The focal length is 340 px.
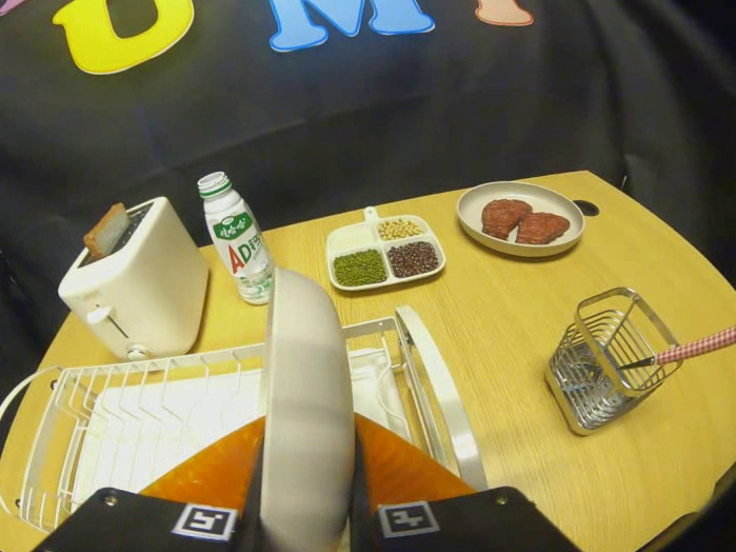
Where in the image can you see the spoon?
[688,349]

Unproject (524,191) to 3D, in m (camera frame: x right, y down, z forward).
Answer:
(0.268, -0.161, 0.523)

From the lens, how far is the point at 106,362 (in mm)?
378

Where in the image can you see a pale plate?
(303, 397)

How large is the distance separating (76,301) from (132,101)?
48.1cm

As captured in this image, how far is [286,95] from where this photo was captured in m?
0.566

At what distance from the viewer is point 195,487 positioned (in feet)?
0.232

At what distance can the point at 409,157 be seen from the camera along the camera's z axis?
0.711 meters

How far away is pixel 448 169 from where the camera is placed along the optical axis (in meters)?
0.748

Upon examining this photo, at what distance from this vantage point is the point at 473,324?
0.355 metres

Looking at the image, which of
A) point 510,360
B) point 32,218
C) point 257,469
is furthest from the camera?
point 32,218

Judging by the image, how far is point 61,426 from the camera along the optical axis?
0.274m

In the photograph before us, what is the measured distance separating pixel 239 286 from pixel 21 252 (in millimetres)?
693

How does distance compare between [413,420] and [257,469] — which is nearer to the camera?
[257,469]

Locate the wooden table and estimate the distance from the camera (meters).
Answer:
(523, 459), 0.218 meters

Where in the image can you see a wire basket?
(604,365)

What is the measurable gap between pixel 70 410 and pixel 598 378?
1.923ft

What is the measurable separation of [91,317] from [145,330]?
0.068 metres

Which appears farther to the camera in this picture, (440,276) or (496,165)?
(496,165)

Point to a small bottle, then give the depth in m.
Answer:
(238, 238), 0.378 m

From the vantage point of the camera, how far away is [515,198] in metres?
0.520

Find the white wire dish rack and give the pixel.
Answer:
[103,417]

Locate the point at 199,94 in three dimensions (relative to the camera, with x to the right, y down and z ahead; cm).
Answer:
(-30.0, -40.2, 51.0)
